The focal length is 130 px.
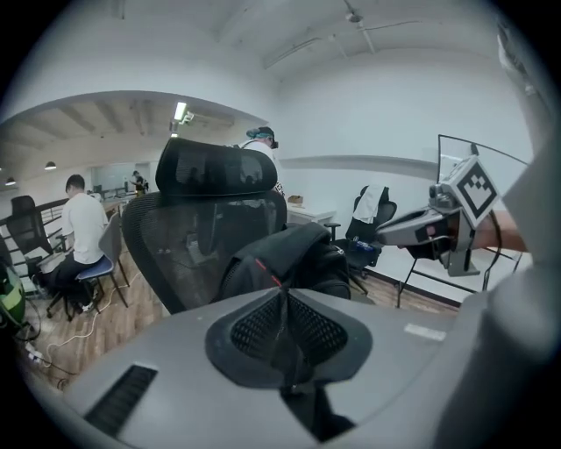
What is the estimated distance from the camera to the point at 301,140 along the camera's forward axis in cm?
177.6

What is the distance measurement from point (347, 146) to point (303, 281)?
1.705m

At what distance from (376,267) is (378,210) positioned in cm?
75.3

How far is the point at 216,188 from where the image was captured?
0.331 metres

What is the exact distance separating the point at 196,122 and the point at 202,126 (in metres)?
0.325

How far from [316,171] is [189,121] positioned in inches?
147.12

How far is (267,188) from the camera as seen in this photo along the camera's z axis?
1.510ft

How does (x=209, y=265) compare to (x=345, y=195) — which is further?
(x=345, y=195)

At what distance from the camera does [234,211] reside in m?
0.378

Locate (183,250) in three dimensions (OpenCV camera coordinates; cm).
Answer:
(-22.9, 6.3, 26.1)

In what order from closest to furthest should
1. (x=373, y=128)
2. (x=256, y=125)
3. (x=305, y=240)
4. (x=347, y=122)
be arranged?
(x=305, y=240)
(x=373, y=128)
(x=347, y=122)
(x=256, y=125)

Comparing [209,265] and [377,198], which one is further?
[377,198]

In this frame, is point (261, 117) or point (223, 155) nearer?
point (223, 155)

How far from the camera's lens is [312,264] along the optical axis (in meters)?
0.257

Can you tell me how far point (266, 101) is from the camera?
175.0 centimetres

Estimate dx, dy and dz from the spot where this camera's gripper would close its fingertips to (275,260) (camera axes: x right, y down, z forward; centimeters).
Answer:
(-1.8, -0.2, 7.2)

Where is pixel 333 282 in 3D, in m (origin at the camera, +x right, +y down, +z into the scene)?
(0.112, 0.131, 0.267)

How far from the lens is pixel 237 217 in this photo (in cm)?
38.5

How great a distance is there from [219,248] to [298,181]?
197.5 cm

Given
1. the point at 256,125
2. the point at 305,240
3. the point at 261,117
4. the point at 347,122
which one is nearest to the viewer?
the point at 305,240

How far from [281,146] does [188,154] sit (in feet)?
6.989

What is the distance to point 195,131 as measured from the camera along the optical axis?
3.375 m

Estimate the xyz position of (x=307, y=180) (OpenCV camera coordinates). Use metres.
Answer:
(0.381, -0.672, 1.983)

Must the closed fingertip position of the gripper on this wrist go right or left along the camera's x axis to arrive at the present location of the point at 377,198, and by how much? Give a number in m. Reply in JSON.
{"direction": "right", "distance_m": 1.020}

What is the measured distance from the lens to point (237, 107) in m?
1.512

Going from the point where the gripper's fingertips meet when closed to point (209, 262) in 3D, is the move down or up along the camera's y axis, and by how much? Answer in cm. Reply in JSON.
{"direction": "down", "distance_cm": 4.7}

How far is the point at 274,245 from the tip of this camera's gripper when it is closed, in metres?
0.092
